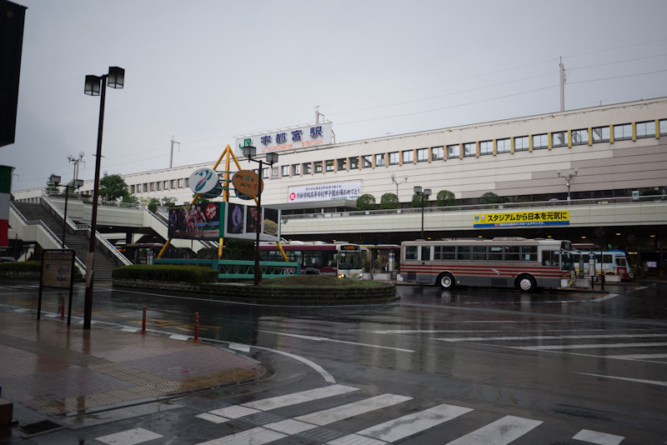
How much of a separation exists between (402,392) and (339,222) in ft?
184

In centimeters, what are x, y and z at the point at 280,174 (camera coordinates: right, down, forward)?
(-859, -778, 7900)

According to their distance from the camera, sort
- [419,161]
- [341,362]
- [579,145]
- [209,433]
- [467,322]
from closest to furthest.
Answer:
[209,433], [341,362], [467,322], [579,145], [419,161]

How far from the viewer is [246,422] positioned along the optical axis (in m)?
5.99

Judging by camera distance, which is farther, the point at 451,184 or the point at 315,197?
the point at 315,197

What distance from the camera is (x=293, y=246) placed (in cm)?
4034

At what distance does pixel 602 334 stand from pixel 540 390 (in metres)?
7.58

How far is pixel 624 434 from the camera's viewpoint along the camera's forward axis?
5.67 m

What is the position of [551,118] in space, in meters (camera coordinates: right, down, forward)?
(25.06, -11.93, 55.94)

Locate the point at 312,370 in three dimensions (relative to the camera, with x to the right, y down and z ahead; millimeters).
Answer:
(-398, 2767, 9102)

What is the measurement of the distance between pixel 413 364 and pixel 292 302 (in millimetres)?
12492

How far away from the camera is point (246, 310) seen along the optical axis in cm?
1900

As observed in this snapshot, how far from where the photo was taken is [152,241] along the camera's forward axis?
75.3 m

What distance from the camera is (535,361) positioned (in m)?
10.0

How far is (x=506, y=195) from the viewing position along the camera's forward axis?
58.7 meters

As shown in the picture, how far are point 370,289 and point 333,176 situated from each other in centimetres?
5155

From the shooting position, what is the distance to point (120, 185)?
76812 mm

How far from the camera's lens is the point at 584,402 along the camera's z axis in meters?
7.00

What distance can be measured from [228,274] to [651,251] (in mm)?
52597

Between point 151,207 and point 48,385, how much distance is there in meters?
63.3

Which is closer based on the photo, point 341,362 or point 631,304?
point 341,362

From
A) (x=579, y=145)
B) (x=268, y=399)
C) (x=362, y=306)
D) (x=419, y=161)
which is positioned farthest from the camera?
(x=419, y=161)

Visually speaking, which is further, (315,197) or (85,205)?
(315,197)
